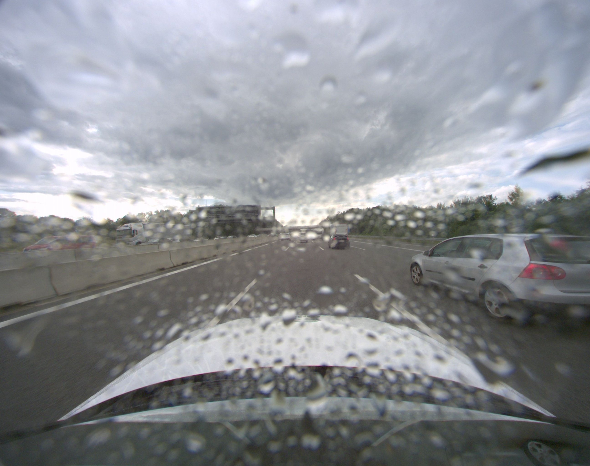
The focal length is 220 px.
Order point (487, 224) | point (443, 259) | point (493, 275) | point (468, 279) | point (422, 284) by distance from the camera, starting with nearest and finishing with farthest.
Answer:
point (493, 275) < point (468, 279) < point (443, 259) < point (422, 284) < point (487, 224)

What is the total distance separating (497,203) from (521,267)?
168 ft

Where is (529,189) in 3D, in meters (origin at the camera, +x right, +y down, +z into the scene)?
(28.69, -5.22, 27.52)

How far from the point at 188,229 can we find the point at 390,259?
45446 millimetres

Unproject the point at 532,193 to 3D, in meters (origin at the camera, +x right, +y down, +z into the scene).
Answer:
(29.07, -4.63, 27.51)

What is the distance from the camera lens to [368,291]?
578 cm

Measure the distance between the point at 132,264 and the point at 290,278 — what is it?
19.8ft

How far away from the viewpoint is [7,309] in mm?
4672

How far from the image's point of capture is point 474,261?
4.38m

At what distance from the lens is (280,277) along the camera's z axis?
7716 mm

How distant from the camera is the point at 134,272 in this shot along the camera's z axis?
27.0 ft

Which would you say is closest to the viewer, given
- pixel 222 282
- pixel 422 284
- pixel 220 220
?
pixel 422 284

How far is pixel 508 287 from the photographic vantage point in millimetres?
3522

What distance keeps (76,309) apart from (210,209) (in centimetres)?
6934

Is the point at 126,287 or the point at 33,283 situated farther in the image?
the point at 126,287

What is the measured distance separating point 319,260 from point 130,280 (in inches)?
323

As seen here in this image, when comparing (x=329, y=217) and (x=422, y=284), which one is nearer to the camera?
(x=422, y=284)

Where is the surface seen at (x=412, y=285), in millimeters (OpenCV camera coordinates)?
(3207, 1510, 6244)

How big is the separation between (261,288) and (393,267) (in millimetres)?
6022

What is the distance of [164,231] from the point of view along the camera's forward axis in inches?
1539

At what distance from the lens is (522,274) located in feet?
10.9

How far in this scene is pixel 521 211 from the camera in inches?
1109

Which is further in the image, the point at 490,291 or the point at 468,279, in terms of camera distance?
the point at 468,279
